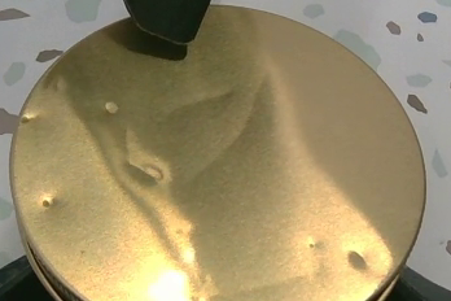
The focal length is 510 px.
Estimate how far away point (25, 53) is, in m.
0.19
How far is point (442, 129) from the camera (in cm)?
20.0
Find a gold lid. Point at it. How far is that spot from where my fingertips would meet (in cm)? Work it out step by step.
Where the fingertips would meet: pixel (211, 254), depth ≈ 14.8 cm
Gold lid: pixel (220, 199), depth ≈ 9.3 cm
Ahead = object depth - fingertip depth = 9.3 - 14.8 = -5.5 cm
Right of the fingertips ≈ 0.5 cm
Down from the fingertips ≈ -1.9 cm
Total distance = √(ahead² + right² + down²) = √((-5.5)² + 0.5² + (-1.9)²) = 5.8 cm
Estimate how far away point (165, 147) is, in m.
0.10
